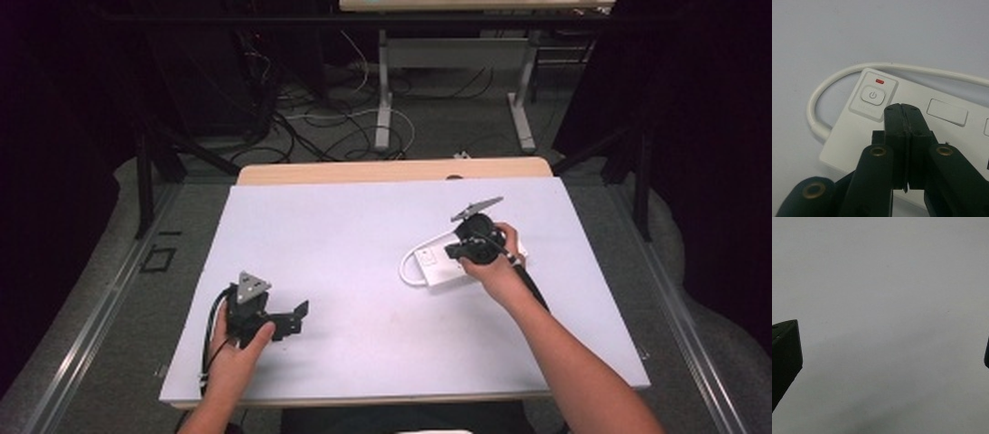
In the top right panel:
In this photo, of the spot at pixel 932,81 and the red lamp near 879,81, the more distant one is the spot at pixel 932,81.
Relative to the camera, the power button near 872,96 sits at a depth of 15.7 cm.
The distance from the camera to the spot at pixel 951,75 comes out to 16.5 cm.
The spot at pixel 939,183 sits 6.2 cm from the camera.
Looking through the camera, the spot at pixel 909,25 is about 21.8 cm away.
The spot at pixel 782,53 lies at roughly 21.1 cm from the camera.
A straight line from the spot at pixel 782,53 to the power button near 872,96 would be 12.2 cm long.
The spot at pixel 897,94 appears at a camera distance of 15.9 cm.
